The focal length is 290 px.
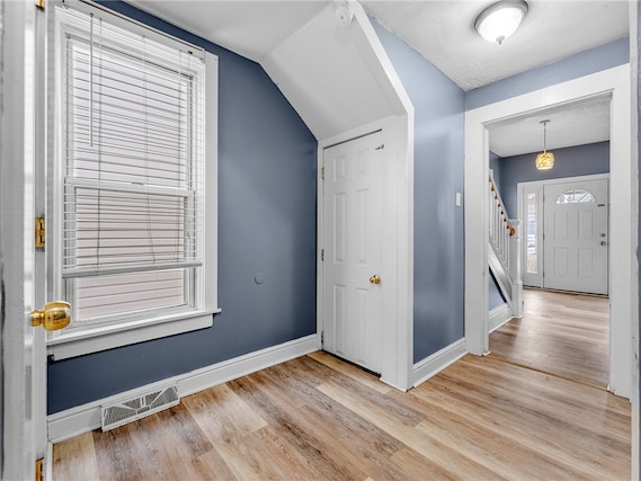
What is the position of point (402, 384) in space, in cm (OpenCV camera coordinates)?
(60, 104, 212)

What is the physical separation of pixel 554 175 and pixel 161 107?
258 inches

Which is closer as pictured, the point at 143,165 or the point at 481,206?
the point at 143,165

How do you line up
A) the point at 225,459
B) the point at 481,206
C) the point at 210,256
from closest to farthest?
the point at 225,459 < the point at 210,256 < the point at 481,206

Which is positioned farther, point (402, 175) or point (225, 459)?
point (402, 175)

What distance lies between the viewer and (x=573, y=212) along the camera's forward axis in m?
5.41

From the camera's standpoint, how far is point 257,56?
2289 millimetres

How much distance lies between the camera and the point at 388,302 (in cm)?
222

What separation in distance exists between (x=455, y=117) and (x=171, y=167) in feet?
8.18

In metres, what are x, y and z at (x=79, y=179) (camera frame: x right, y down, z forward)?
(-1.33, -0.34, 1.64)

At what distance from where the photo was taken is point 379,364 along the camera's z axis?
2.32m

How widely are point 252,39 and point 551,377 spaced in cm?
342

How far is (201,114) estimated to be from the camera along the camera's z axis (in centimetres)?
206

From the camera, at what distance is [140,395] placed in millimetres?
1823

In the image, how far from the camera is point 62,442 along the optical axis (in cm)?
158

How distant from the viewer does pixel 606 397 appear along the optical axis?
80.1 inches

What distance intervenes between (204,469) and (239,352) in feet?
2.93

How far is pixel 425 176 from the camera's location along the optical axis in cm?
237

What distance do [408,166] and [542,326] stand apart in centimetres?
299

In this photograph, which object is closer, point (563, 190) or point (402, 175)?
point (402, 175)

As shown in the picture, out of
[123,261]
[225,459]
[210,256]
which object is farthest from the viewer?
[210,256]

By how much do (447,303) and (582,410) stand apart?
3.52ft

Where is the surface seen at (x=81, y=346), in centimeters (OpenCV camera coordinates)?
(-131, 58, 164)
